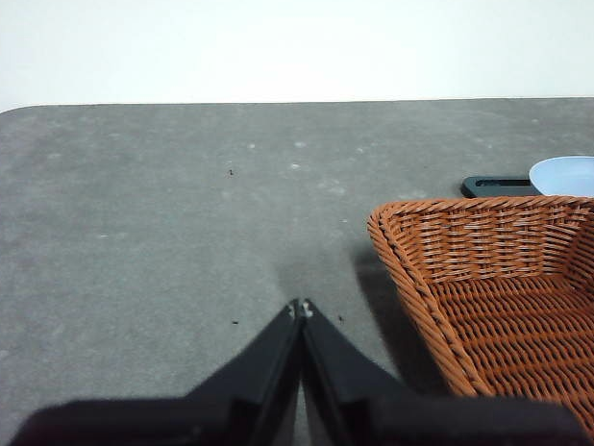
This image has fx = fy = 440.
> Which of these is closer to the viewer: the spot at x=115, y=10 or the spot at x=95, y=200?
The spot at x=95, y=200.
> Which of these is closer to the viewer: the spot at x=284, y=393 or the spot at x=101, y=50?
The spot at x=284, y=393.
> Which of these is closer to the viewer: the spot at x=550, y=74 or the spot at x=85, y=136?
The spot at x=85, y=136.
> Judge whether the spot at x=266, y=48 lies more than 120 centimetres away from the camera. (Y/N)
N.
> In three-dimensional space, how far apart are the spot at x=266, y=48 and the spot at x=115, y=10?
22.7 centimetres.
